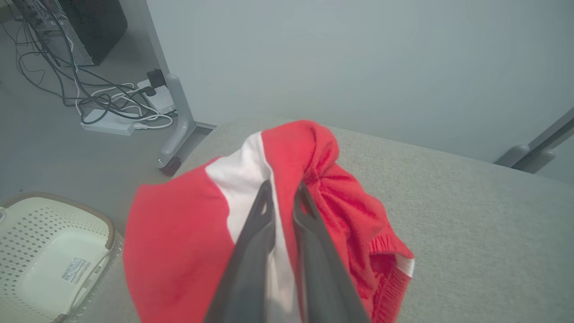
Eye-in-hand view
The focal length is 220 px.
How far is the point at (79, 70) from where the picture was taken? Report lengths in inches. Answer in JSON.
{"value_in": 41.3}
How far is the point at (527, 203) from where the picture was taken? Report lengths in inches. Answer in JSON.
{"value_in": 10.2}
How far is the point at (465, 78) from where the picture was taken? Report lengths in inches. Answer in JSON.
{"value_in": 17.8}
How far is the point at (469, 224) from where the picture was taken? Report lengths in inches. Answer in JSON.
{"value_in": 9.2}
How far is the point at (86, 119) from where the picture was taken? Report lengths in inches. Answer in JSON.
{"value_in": 32.4}
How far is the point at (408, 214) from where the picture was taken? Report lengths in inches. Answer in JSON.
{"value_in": 9.4}
